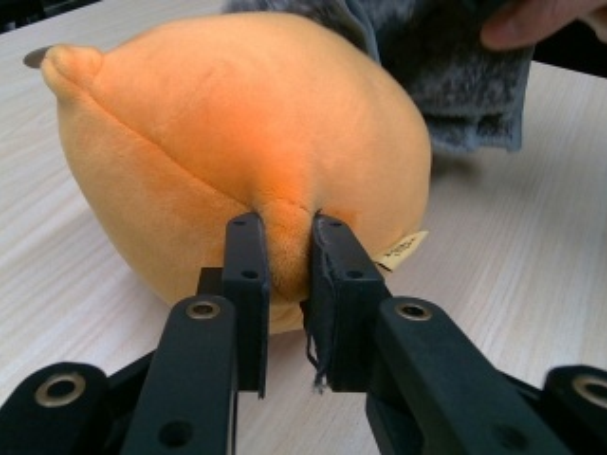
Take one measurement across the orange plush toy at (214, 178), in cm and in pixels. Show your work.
True size ≈ 12.2 cm
Opposite edges: (91, 204), (427, 136)
Apparent size = √((427 − 91)² + (204 − 136)²) = 343 px
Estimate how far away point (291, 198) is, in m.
0.099
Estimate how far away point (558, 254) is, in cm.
20.5
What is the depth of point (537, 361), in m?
0.165
